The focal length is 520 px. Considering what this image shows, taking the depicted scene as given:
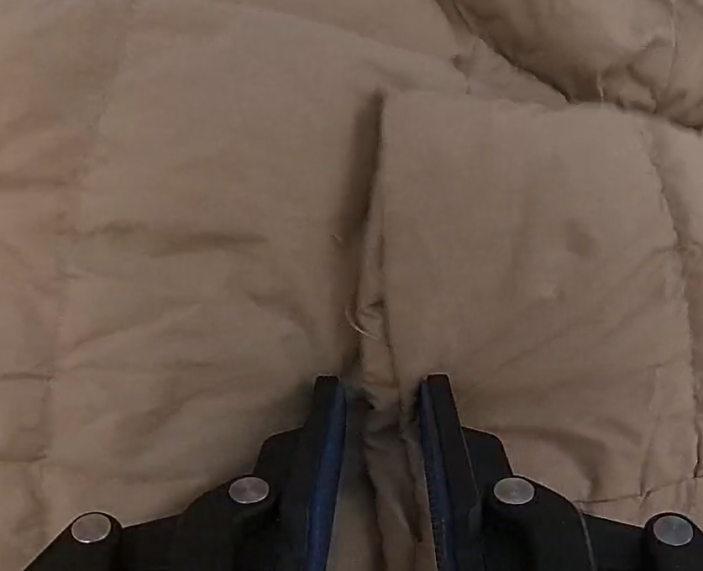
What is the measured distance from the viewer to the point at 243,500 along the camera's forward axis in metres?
0.073

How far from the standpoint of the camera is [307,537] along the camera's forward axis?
6.9 centimetres

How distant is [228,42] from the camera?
129 mm

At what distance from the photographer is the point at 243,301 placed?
0.115m

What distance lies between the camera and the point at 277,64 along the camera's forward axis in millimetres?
131

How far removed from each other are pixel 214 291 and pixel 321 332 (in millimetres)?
26

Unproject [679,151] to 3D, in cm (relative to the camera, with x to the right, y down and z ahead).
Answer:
(11.8, -4.8, 15.6)

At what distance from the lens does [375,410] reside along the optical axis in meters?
0.114

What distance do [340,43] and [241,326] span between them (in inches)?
3.39

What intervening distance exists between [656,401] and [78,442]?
5.77 inches

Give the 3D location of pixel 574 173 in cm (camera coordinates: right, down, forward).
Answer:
(6.4, -3.2, 13.8)

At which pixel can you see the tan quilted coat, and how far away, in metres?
[83, 206], 0.111 metres

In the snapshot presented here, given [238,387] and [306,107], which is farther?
[306,107]

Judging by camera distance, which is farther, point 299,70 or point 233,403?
point 299,70

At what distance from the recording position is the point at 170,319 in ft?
0.359

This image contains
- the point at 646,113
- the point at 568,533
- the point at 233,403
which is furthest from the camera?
the point at 646,113

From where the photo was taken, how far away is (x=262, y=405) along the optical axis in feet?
0.359

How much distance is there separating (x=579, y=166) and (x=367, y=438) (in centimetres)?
9.7
